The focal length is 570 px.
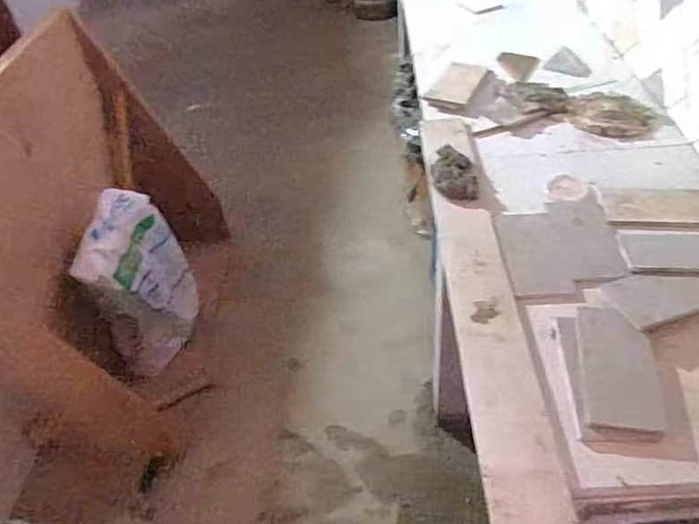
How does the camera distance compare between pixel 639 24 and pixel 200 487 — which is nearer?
pixel 639 24

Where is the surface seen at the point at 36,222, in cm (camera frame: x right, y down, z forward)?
(-86.8, -11.0, 165.7)

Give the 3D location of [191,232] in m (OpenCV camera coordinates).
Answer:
(-0.645, -0.122, 2.389)

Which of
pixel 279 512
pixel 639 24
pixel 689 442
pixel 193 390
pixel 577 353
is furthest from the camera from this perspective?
pixel 193 390

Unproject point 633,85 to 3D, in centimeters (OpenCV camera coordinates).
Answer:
(70.4, -43.7, 135.5)

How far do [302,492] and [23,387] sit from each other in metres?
0.85

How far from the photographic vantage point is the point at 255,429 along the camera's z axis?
1.79 metres

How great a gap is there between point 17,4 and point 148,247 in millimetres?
1369

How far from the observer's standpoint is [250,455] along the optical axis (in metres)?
1.71

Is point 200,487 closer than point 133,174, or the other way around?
point 200,487

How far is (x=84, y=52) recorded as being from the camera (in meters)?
1.77

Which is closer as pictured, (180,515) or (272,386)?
(180,515)

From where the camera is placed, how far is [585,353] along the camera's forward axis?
0.80 meters

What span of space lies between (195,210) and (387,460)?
1.32 metres

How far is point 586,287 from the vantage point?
890 mm

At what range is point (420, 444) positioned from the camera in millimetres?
1645

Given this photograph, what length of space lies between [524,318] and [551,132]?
56.3cm

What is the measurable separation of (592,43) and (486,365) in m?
1.18

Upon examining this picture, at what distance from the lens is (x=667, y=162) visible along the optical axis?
110.9 centimetres

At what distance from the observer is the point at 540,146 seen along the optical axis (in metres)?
1.21

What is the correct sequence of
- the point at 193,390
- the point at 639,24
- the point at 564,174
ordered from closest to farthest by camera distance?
the point at 564,174 → the point at 639,24 → the point at 193,390

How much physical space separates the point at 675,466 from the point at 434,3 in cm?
156.7

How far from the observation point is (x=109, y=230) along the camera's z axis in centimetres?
160.2
